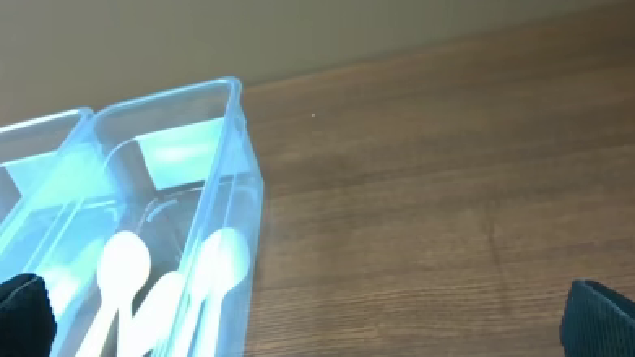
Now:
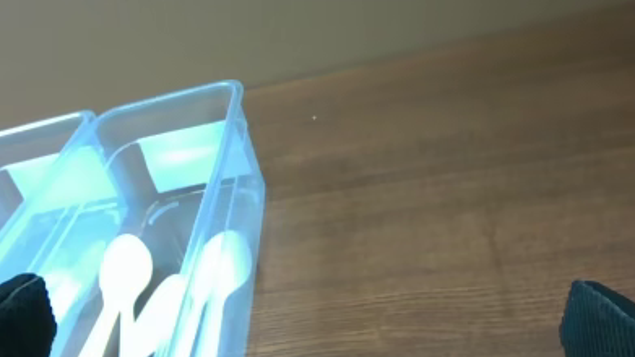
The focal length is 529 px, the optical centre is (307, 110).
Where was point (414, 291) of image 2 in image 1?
[413, 288]
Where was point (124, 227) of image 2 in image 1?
[122, 225]
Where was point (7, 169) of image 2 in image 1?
[5, 166]
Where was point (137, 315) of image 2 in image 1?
[134, 312]
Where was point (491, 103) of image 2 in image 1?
[490, 100]
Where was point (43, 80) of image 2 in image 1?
[41, 76]
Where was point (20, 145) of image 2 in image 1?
[18, 142]
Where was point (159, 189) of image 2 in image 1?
[158, 186]
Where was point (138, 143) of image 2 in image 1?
[137, 140]
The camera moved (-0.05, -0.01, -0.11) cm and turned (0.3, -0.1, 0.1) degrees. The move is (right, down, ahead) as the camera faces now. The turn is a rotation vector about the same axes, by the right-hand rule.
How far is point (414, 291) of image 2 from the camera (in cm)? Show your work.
Same point in image 1: (413, 288)
Lens distortion: small
Without the rotation = (413, 288) rotated by (-0.3, 0.1, -0.1) degrees = (414, 291)
Shift in x = 414 - 414 = 0 px, too small to triangulate
Depth ~ 32.2 cm
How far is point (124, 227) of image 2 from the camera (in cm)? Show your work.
Same point in image 1: (122, 225)
Lens distortion: small
Without the rotation = (122, 225) rotated by (-0.3, 0.1, -0.1) degrees = (123, 228)
Shift in x = 123 - 124 = -1 px, too small to triangulate
Depth ~ 46.3 cm
